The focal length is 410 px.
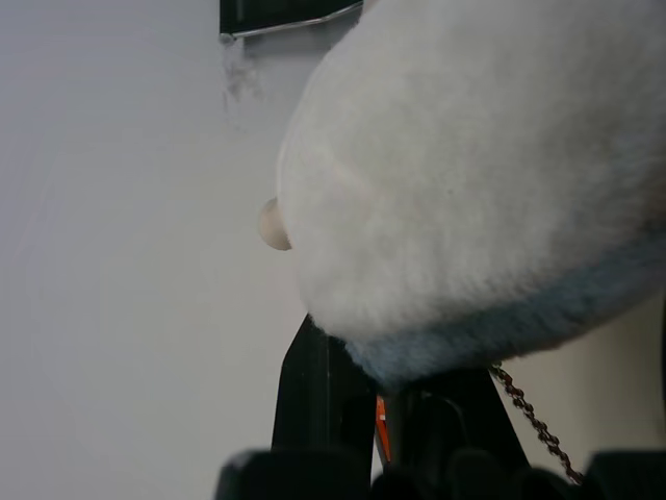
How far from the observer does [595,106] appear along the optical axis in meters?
0.063

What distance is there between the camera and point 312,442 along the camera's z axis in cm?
5.9

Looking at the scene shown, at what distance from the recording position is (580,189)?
6.4 centimetres

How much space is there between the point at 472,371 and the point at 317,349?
0.079 feet

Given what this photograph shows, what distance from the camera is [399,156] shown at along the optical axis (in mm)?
61

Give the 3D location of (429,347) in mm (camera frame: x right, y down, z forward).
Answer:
(14, 14, 61)

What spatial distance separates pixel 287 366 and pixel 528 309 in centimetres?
3.8

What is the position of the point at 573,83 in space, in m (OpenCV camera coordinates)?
(0.038, -0.026, 0.064)

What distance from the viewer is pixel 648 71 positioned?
6.1 cm

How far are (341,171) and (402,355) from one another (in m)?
0.030

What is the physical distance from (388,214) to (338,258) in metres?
0.011

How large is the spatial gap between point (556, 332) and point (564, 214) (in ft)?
0.061

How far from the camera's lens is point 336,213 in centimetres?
6.6

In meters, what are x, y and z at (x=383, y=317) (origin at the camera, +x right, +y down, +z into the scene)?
(0.007, 0.010, 0.060)

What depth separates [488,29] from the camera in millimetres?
68

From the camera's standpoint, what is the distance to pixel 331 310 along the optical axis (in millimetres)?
65

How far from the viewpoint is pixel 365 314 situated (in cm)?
6.2
